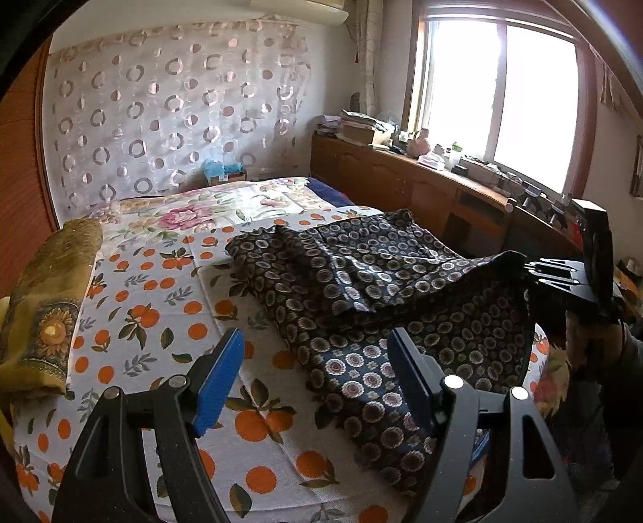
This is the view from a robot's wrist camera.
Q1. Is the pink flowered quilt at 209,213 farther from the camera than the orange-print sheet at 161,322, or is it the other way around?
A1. the pink flowered quilt

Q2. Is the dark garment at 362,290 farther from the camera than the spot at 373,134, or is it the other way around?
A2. the spot at 373,134

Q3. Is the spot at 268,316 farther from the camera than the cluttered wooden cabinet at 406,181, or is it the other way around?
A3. the cluttered wooden cabinet at 406,181

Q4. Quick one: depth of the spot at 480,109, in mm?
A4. approximately 1195 millimetres

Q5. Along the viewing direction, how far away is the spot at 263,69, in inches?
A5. approximately 59.1 inches

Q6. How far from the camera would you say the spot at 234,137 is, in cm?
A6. approximately 176.0 centimetres

